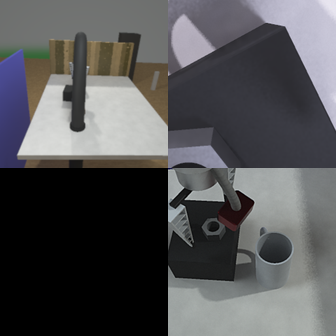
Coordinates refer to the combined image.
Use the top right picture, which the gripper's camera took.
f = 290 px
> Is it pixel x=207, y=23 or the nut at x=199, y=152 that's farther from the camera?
Pixel x=207, y=23.
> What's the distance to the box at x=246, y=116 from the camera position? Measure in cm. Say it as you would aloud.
Fourteen centimetres.
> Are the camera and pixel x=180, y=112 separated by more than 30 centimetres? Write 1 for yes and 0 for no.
0
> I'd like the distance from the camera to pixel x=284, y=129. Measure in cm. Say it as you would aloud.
Fourteen centimetres.
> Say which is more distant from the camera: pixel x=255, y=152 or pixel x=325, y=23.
Pixel x=325, y=23.
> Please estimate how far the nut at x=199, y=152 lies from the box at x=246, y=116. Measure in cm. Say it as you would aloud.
Three centimetres.
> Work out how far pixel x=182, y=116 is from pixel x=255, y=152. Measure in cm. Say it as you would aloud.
Four centimetres.
